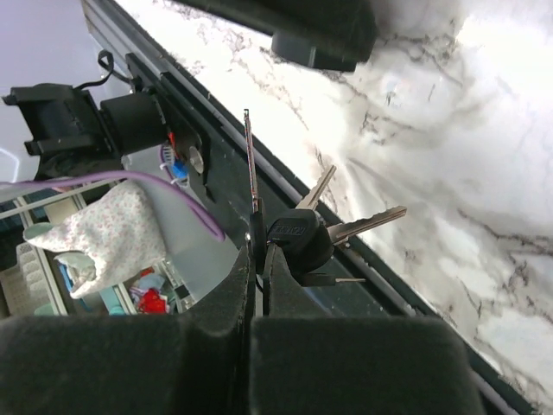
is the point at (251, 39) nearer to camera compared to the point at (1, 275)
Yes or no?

Yes.

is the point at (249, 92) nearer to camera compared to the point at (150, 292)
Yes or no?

Yes.

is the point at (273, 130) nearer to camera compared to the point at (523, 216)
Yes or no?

No.

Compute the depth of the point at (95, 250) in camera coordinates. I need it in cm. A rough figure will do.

64 cm.

